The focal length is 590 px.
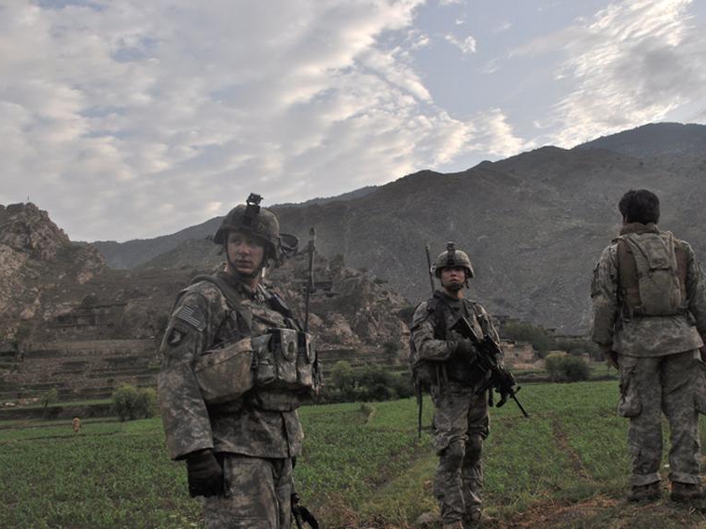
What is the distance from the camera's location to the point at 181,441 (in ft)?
10.7

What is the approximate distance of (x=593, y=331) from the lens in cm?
540

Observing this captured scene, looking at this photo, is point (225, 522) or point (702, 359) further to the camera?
point (702, 359)

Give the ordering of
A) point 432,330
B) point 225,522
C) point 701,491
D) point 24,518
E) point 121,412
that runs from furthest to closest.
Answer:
point 121,412, point 24,518, point 432,330, point 701,491, point 225,522

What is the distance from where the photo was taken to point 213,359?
3.52m

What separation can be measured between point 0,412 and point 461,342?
45174 mm

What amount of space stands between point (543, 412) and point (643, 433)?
16103 millimetres

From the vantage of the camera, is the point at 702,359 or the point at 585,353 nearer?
the point at 702,359

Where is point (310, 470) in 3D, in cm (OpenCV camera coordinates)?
(-92, 443, 1265)

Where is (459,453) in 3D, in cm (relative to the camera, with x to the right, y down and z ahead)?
(102, 181, 564)

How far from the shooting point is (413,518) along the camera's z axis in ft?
22.2

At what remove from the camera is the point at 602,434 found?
45.5 ft

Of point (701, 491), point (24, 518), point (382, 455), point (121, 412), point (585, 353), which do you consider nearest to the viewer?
point (701, 491)

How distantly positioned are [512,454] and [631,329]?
763 centimetres

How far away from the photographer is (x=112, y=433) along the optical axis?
28156mm

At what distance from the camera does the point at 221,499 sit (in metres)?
3.41

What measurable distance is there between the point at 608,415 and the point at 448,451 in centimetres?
1411

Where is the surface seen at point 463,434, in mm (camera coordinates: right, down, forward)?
(1073, 1659, 5732)

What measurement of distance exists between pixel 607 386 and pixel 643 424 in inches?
1123

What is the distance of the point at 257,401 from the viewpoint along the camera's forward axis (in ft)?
11.9

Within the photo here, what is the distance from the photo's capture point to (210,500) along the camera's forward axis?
346 centimetres

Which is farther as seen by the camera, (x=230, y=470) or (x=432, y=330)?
(x=432, y=330)

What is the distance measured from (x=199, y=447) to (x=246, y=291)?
3.74 feet
